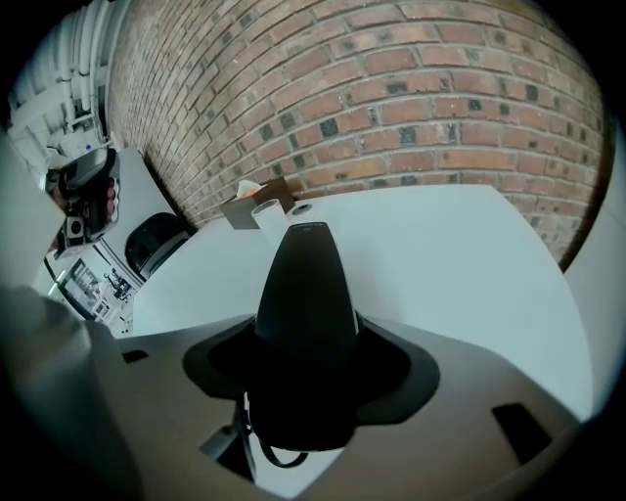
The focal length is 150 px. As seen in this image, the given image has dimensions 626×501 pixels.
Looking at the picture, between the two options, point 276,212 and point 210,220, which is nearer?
point 276,212

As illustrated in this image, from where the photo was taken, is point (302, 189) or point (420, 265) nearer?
point (420, 265)

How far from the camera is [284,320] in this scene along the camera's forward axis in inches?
3.58

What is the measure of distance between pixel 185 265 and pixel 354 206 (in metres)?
0.572

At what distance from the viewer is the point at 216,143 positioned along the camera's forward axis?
1.435ft

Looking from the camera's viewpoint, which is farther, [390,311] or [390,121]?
[390,121]

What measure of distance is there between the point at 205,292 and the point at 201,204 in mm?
725

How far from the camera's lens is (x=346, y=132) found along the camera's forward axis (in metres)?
0.306

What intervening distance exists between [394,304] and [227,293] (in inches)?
10.29

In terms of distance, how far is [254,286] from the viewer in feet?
0.757

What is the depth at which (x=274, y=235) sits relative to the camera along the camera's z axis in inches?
11.16

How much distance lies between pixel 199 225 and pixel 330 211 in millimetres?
1069

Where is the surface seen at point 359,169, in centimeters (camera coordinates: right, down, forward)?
(12.7, -19.7, 35.8)

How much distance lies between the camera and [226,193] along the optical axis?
1.985 feet

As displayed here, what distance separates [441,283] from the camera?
13.1 cm

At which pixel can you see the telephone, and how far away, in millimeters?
(305, 322), 90 millimeters

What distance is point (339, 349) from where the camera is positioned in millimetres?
77

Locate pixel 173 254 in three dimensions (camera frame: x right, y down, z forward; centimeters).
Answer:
(-72.8, 5.7, 61.2)

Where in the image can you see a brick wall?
[391, 99]
